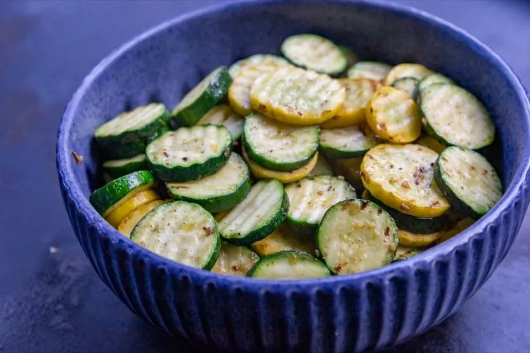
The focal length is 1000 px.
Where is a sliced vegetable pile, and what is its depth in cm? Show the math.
Position in the image: (299, 165)
Edges: (93, 194), (492, 142)
Apparent span = √((492 − 93)² + (194 − 142)²) = 402 px
Real span ≈ 18.0 cm
Depth = focal length × real span / apparent span = 1000 × 18.0 / 402 = 44.8 cm
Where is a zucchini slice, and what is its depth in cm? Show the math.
Position in the image: (297, 96)
Edges: (250, 92), (343, 99)
Apparent span = √((343 − 250)² + (99 − 92)²) = 93 px
Real span ≈ 4.4 cm
Depth = focal length × real span / apparent span = 1000 × 4.4 / 93 = 47.3 cm
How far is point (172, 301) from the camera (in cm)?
38.4
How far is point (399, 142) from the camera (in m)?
0.458
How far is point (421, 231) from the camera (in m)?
0.432
